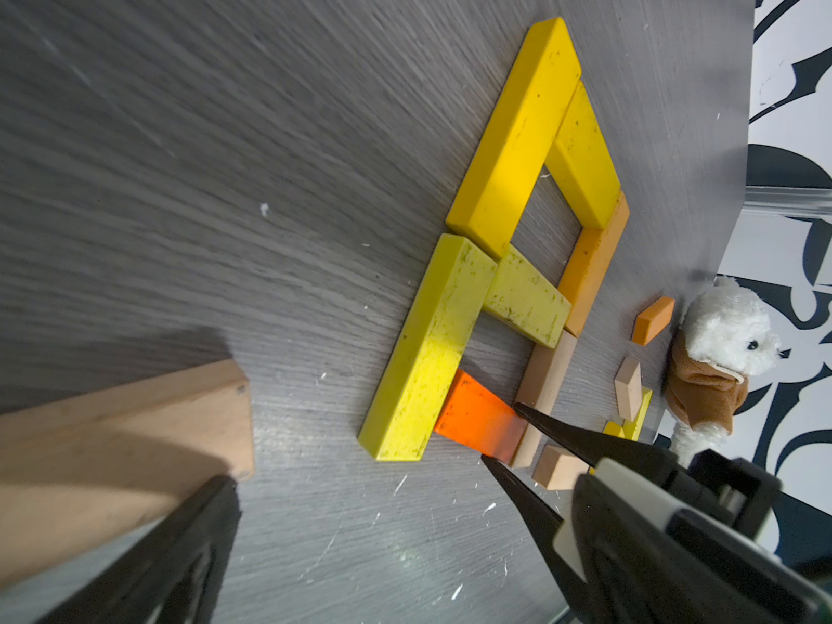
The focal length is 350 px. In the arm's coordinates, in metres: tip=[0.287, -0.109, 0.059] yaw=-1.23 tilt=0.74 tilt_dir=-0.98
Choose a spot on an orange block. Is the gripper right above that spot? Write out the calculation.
Orange block: pixel (478, 421)
Where the gripper would land: (314, 420)
Gap right in the picture ~ 0.079 m
Gap up in the picture ~ -0.029 m
Picture right, in the arm's axes = (cos(yaw), sin(yaw)) = (cos(-1.23), sin(-1.23)) = (0.334, -0.942)
Picture up, in the arm's axes = (-sin(yaw), cos(yaw)) = (0.942, 0.334)
Move = gap right * picture right + gap up * picture up = 0.079 * (0.334, -0.942) + (-0.029) * (0.942, 0.334) = (-0.001, -0.084) m
Goal = tip + move = (0.287, -0.109) + (-0.001, -0.084) = (0.286, -0.193) m
Distance to move = sqrt((-0.001)**2 + (-0.084)**2) = 0.084 m
Lined up (within 0.02 m)? 0.084 >= 0.02, so no
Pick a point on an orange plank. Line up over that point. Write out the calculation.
Orange plank: pixel (596, 245)
Where the gripper would land: (314, 420)
Gap right in the picture ~ 0.193 m
Gap up in the picture ~ 0.041 m
Picture right, in the arm's axes = (cos(yaw), sin(yaw)) = (cos(-1.23), sin(-1.23)) = (0.334, -0.942)
Picture up, in the arm's axes = (-sin(yaw), cos(yaw)) = (0.942, 0.334)
Move = gap right * picture right + gap up * picture up = 0.193 * (0.334, -0.942) + 0.041 * (0.942, 0.334) = (0.103, -0.168) m
Goal = tip + move = (0.287, -0.109) + (0.103, -0.168) = (0.390, -0.277) m
Distance to move = sqrt(0.103**2 + (-0.168)**2) = 0.197 m
Lined up before the move (within 0.02 m)? 0.197 >= 0.02, so no
